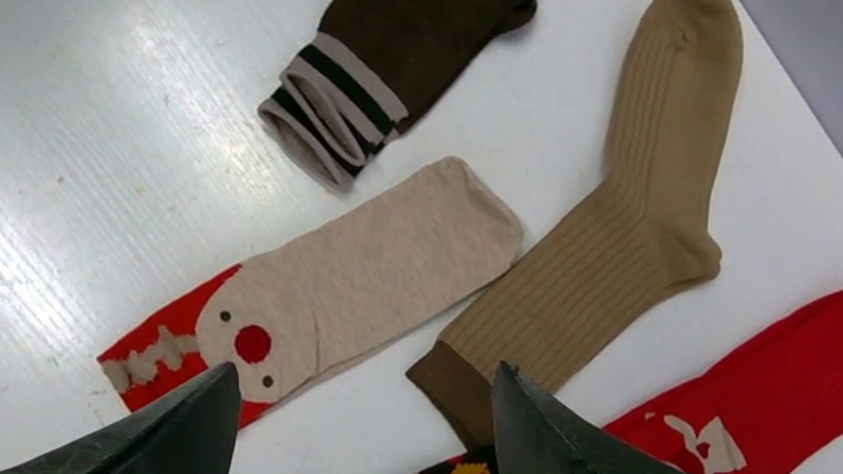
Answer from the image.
After a quarter turn to the left, which edge would the tan sock at pixel (632, 245) be closer to, the top or bottom?
Answer: top
If the tan sock at pixel (632, 245) swapped spots with whatever lies at the centre of the frame, would the centre item head right or left?
Answer: right
